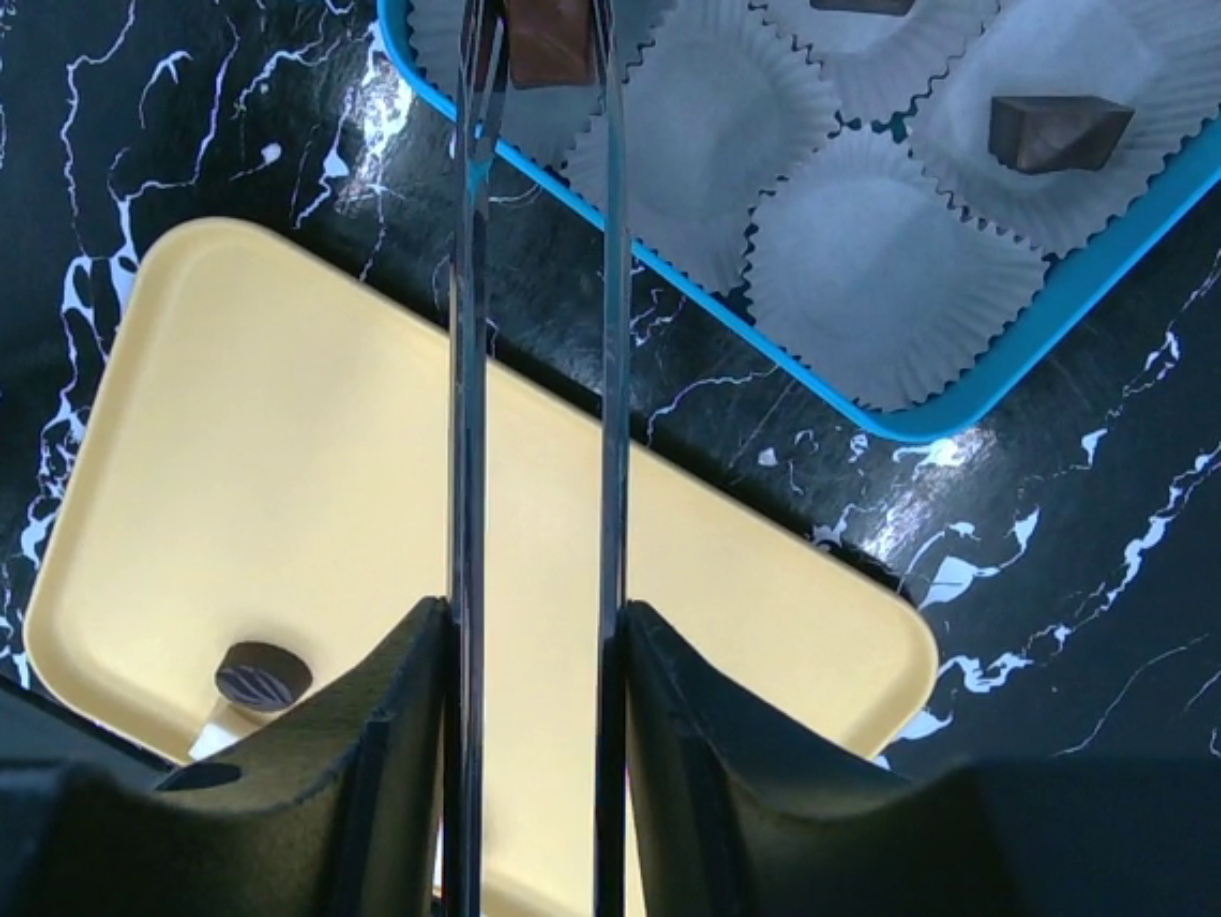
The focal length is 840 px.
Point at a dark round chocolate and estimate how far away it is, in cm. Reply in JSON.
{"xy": [262, 678], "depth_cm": 32.7}
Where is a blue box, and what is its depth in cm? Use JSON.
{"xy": [1080, 281], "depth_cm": 20.9}
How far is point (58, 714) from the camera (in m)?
0.36
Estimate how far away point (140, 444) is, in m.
0.30
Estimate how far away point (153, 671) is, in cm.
34.7
